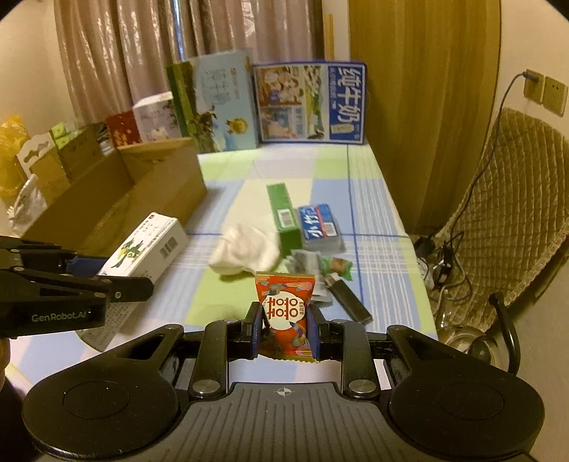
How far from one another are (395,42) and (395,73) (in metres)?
0.096

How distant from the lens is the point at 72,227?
0.398 meters

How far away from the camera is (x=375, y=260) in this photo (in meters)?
0.372

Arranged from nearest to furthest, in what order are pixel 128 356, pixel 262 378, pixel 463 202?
1. pixel 128 356
2. pixel 262 378
3. pixel 463 202

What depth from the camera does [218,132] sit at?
643 millimetres

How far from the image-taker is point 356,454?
3.7 centimetres

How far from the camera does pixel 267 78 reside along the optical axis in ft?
1.867

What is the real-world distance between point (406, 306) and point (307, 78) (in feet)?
1.808

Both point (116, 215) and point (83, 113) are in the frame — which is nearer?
point (116, 215)

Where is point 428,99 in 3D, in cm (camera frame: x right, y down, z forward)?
(43.3, -43.7, 62.0)

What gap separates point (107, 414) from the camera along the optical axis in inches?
1.55

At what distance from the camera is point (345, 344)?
8.0cm

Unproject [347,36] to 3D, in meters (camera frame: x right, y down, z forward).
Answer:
(0.175, -0.567, 0.538)

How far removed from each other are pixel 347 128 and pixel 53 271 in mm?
672

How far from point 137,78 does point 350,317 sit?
1.791 meters

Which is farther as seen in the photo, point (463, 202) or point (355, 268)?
point (463, 202)

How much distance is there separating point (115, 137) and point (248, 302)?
68.1 centimetres

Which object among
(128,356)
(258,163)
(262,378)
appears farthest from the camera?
(258,163)

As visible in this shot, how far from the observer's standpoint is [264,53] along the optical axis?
1.190 meters

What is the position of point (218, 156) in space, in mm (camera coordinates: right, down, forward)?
(-171, -237, 666)

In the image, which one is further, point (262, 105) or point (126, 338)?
point (262, 105)

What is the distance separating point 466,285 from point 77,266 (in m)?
0.905

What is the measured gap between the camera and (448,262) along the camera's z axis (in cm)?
63.4
